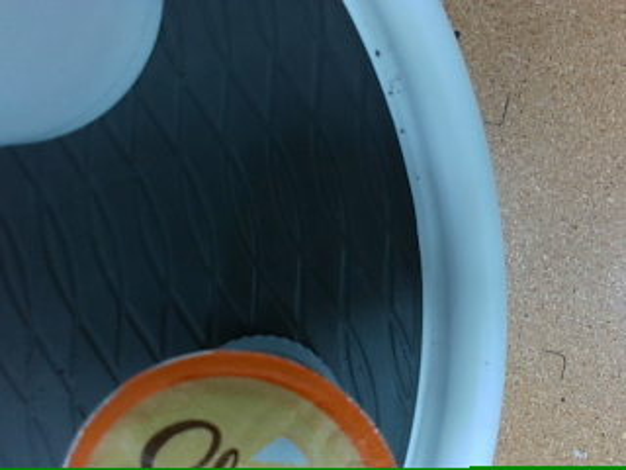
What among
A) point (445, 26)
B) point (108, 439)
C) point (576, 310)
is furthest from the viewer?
point (576, 310)

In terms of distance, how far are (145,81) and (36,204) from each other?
3.4cm

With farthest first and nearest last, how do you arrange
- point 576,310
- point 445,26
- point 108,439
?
1. point 576,310
2. point 445,26
3. point 108,439

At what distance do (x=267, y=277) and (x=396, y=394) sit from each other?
3.8 centimetres

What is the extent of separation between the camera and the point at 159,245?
128 millimetres

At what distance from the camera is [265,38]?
0.13 meters

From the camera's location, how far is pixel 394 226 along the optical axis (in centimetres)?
13.0

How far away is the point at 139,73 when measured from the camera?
4.90 inches

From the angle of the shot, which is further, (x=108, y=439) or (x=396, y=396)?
(x=396, y=396)

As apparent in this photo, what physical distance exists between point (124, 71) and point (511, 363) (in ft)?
0.85

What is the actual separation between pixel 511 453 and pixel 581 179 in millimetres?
149

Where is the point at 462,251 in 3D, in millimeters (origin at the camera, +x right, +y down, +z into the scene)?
(29, 4, 123)

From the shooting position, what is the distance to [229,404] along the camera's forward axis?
0.275 ft

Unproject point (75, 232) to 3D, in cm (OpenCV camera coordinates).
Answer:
(-5.2, 0.0, 12.7)

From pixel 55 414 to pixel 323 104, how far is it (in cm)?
8.8

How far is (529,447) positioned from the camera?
320mm

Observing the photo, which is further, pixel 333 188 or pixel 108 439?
pixel 333 188

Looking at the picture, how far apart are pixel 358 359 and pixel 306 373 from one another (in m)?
0.05

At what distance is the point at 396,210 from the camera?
13.0cm

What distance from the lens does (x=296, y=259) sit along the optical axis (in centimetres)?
13.0

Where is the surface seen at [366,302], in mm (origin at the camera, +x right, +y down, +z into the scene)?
(10, 15, 131)

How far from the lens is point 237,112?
0.13 metres
